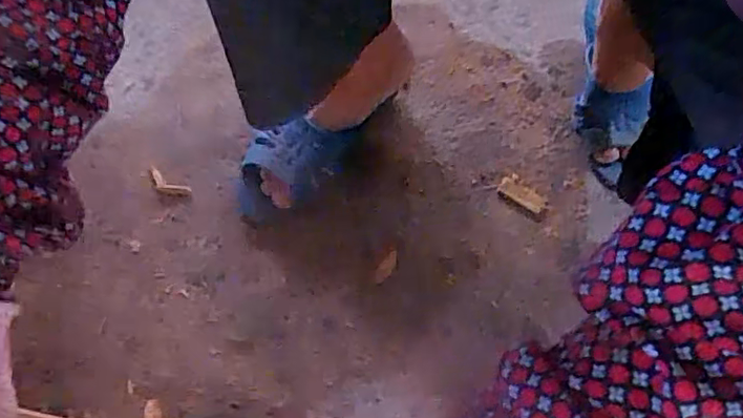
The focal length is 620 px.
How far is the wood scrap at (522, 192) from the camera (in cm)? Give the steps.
Edges: (501, 179), (546, 208)
Physical size ≈ 5.2 cm
Apparent size = sqrt((546 - 501)^2 + (208 - 179)^2) = 54 px
Distance from the camera = focal length * physical size / apparent size = 620 * 5.2 / 54 = 59.7 cm
